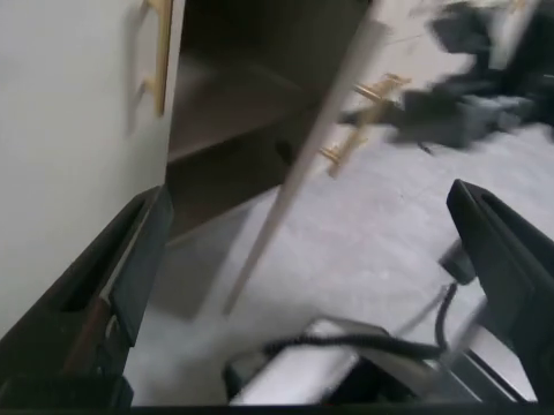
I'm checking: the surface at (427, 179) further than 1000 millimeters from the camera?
yep
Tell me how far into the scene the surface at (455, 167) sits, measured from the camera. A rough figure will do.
1497 millimeters
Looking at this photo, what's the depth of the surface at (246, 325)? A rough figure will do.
878 millimeters
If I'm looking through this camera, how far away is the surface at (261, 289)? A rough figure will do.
941 millimeters
